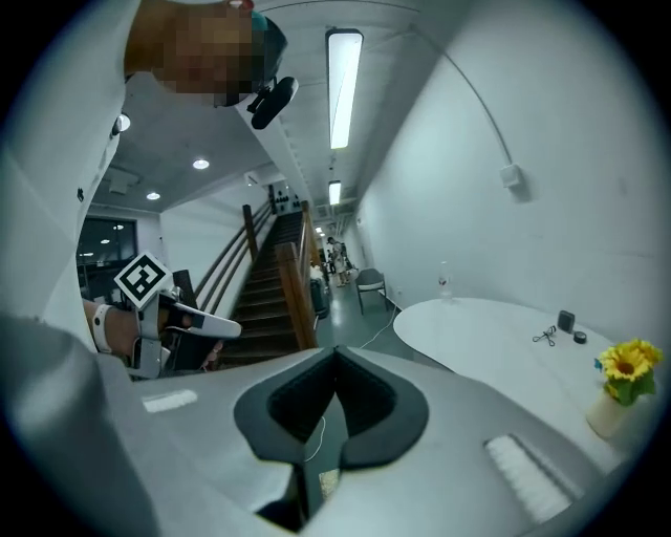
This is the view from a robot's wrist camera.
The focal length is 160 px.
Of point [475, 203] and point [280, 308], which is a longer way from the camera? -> point [280, 308]
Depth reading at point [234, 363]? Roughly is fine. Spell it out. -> five feet
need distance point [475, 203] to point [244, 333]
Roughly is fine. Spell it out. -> nine feet
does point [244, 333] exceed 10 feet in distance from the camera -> nope
